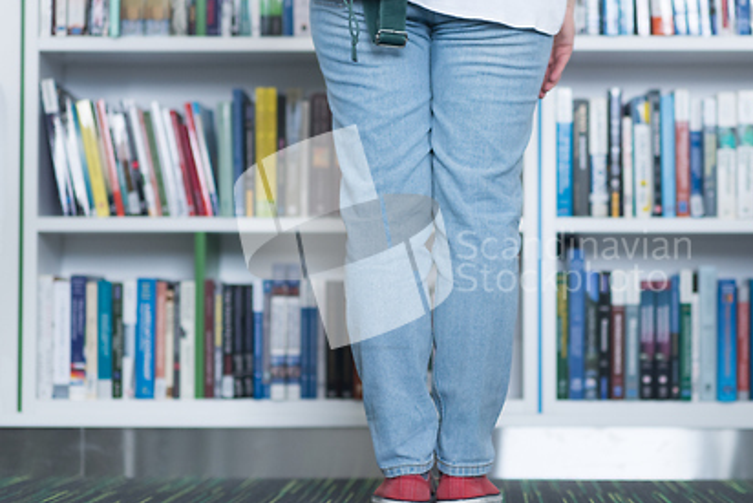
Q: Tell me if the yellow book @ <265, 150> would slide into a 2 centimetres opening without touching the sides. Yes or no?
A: No
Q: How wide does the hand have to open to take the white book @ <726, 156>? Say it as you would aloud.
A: Four centimetres
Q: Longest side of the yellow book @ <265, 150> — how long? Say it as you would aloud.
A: Twenty-six centimetres
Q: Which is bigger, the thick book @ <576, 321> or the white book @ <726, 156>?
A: The thick book
